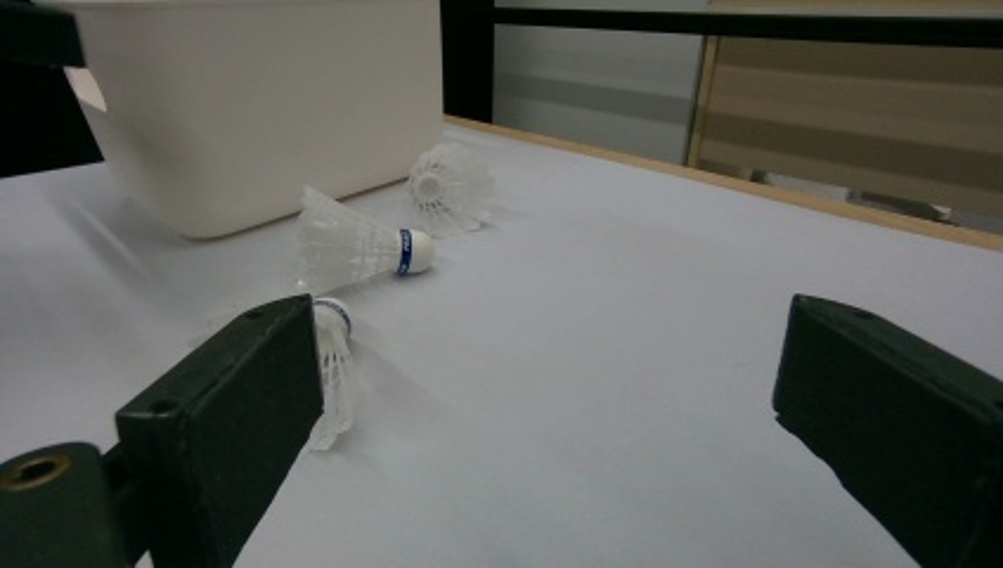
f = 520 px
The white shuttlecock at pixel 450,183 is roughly 58 millimeters across.
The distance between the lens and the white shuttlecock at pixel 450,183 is 348 millimeters.
